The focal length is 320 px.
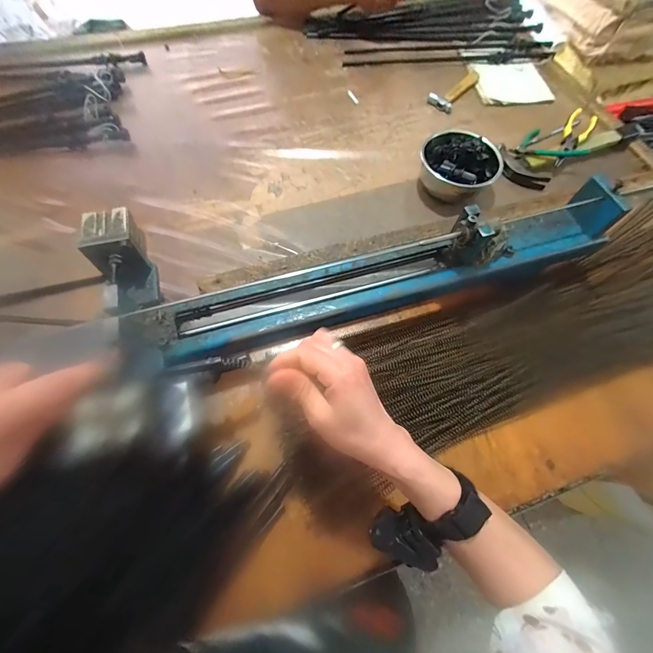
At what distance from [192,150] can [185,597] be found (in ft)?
2.878

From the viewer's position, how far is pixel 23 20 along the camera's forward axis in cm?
129.9

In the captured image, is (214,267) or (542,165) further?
(542,165)

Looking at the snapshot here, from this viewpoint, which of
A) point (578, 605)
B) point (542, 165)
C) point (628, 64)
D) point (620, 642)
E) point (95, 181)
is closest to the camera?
point (578, 605)

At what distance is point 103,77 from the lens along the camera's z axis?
63.4 cm

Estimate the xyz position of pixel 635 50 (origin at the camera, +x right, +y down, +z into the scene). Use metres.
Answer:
(1.225, -1.096, 1.255)

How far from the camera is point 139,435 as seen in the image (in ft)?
1.074

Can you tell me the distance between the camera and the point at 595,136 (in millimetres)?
677

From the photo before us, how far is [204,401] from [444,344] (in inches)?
13.81

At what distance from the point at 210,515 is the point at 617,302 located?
69.0cm

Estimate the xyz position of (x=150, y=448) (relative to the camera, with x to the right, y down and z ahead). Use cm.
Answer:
(-18.7, 12.9, 33.6)

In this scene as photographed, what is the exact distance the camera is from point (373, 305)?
16.60 inches

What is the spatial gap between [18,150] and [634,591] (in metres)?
1.764

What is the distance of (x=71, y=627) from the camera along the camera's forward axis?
27.5cm

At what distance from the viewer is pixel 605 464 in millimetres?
428

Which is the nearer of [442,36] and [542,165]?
[542,165]

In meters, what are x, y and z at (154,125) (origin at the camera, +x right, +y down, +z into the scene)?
(-0.395, -0.461, 0.724)

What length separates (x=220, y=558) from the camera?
351 millimetres

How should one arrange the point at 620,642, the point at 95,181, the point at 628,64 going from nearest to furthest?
the point at 95,181, the point at 620,642, the point at 628,64

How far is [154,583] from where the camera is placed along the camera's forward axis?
1.047 feet

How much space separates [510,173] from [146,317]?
2.361 feet

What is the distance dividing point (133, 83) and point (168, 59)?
0.092 m

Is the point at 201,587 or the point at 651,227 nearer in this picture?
the point at 201,587
